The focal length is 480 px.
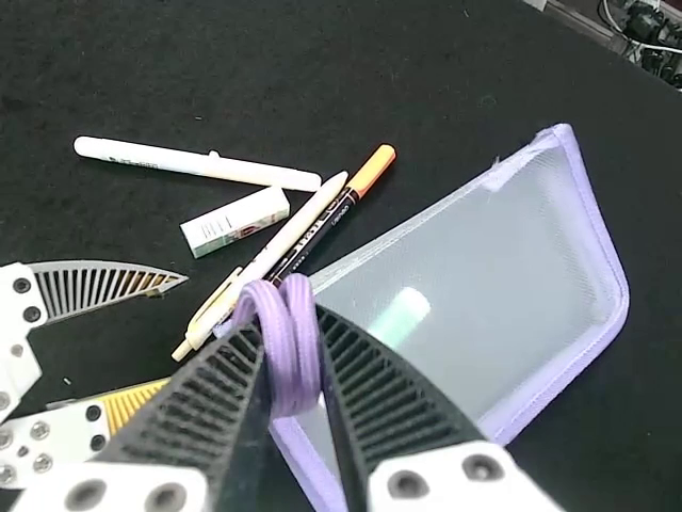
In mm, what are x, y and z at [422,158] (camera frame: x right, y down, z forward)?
(56, -60, 309)

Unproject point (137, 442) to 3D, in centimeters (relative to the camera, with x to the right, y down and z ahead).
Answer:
(-3.5, 3.4, 8.6)

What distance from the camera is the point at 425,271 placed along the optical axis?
11.13 inches

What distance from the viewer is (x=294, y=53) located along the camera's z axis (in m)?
0.33

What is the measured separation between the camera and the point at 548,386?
26.6cm

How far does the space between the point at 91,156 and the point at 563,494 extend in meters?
0.32

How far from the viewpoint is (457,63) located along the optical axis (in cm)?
34.0

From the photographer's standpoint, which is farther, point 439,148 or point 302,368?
point 439,148

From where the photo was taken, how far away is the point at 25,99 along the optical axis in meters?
0.31

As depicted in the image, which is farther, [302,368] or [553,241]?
[553,241]

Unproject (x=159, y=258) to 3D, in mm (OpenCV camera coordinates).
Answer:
(-100, 4, 274)

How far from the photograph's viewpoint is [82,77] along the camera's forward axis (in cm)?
31.5

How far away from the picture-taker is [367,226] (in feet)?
0.95

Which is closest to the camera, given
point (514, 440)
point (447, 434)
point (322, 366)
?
point (447, 434)

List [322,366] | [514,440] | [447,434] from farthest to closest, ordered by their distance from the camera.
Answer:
[514,440], [322,366], [447,434]

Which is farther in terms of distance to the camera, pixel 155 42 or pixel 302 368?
pixel 155 42

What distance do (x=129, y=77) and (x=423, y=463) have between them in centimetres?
31.8

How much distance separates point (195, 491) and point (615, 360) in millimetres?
272

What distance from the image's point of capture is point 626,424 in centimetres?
26.3

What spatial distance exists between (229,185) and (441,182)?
0.432 ft

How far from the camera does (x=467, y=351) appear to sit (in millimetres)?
270

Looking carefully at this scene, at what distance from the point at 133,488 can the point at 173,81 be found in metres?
0.29

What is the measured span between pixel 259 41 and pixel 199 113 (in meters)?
0.07
